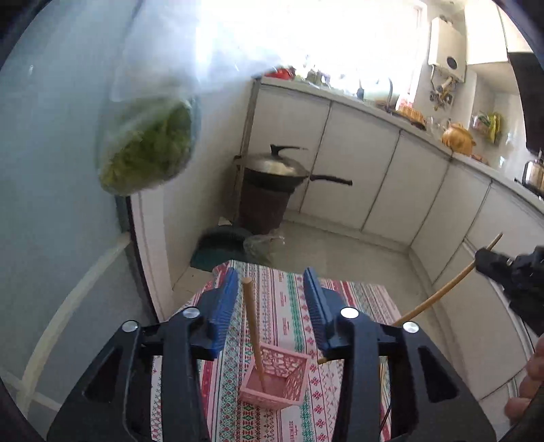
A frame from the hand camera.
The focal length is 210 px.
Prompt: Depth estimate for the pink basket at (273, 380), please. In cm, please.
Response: 27.5 centimeters

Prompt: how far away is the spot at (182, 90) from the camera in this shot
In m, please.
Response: 0.099 meters

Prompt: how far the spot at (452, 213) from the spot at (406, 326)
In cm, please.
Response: 121.3 centimeters

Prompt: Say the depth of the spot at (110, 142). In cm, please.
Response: 9.2 centimeters

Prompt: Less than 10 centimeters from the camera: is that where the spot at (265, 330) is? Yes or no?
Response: No

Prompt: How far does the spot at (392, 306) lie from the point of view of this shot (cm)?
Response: 47.0 centimeters

